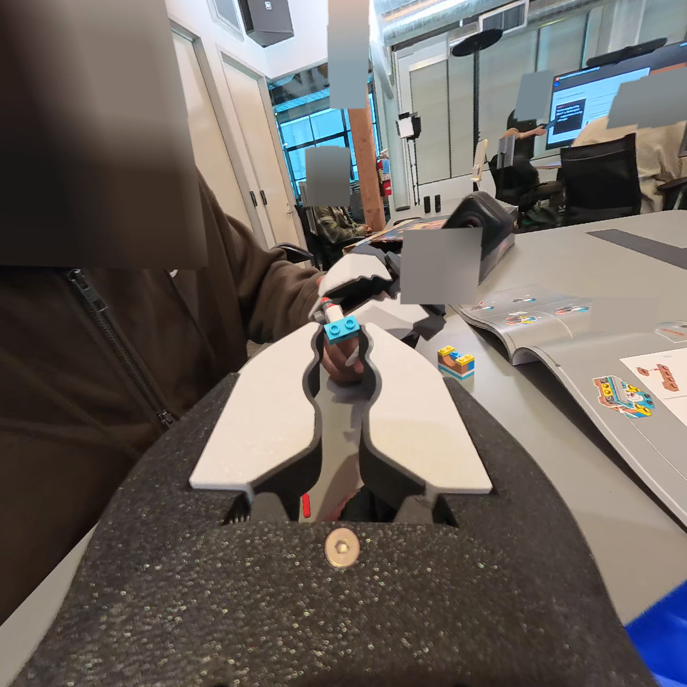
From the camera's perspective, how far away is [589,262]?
18.36 inches

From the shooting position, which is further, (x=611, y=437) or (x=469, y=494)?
(x=611, y=437)

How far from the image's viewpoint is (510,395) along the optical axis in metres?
0.247

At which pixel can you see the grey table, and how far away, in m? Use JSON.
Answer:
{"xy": [558, 467], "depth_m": 0.184}

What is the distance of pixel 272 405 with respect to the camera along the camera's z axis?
0.271 feet

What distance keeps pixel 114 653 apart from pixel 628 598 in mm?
191

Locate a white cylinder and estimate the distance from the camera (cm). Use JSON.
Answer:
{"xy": [332, 312], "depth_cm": 14.7}

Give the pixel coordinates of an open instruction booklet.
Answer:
(551,335)

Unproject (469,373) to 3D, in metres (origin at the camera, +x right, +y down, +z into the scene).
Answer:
(0.120, 0.029, 0.277)

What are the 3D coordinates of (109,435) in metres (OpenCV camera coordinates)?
(-0.184, 0.072, 0.227)

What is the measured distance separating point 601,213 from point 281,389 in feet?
7.820

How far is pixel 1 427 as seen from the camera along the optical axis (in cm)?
17.3

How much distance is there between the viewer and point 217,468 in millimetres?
66

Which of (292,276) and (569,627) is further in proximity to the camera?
(292,276)

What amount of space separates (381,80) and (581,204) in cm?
413.0

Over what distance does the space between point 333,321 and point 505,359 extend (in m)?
0.226

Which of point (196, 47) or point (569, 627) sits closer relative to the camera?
point (569, 627)

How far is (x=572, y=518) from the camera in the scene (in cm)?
5.9

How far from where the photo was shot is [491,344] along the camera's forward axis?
0.318m

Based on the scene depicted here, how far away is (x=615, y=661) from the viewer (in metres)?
0.042
